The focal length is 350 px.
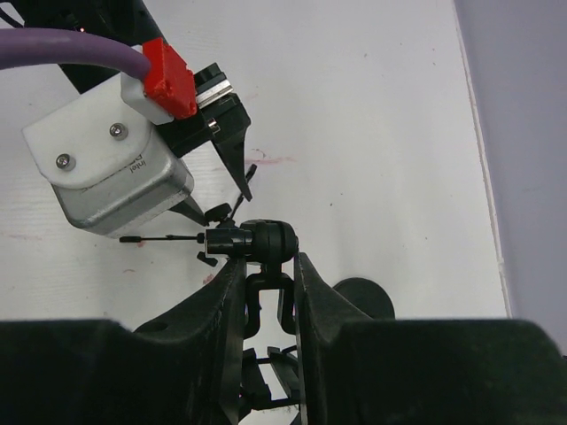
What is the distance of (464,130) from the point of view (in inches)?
23.16

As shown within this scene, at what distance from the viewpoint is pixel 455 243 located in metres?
0.55

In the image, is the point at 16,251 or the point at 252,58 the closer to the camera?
the point at 16,251

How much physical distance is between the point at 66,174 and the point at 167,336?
0.09 meters

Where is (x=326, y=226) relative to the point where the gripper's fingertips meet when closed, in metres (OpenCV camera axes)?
(0.062, -0.003, 0.333)

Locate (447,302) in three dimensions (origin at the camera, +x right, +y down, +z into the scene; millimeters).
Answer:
(248, 135, 530)

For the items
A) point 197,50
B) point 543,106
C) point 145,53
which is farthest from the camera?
point 543,106

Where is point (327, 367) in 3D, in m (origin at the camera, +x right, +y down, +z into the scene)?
(0.006, 0.022, 0.050)

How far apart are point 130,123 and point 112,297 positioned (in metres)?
0.32

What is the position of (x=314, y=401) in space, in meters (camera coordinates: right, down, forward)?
(0.005, 0.035, 0.064)

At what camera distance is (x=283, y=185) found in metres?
0.47

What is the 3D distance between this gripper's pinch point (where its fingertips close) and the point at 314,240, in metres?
0.33

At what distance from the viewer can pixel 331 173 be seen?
0.50m

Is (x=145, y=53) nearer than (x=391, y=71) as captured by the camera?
Yes

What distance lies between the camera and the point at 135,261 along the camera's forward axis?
399 millimetres

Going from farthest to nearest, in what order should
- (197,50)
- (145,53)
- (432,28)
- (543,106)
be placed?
(432,28) → (543,106) → (197,50) → (145,53)

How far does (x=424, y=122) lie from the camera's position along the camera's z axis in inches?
22.17

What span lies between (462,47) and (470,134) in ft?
0.53

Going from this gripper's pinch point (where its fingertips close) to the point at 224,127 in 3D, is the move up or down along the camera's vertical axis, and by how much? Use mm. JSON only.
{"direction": "up", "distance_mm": 65}

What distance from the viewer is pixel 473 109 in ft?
1.98

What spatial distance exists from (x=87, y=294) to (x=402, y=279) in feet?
1.35

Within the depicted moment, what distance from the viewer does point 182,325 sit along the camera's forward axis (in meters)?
0.08

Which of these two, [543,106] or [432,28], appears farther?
[432,28]

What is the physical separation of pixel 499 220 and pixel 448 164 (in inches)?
5.26

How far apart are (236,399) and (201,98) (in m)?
0.14

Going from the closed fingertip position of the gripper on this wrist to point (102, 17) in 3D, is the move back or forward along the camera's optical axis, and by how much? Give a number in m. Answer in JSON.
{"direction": "forward", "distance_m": 0.019}

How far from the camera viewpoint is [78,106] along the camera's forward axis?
0.13 meters
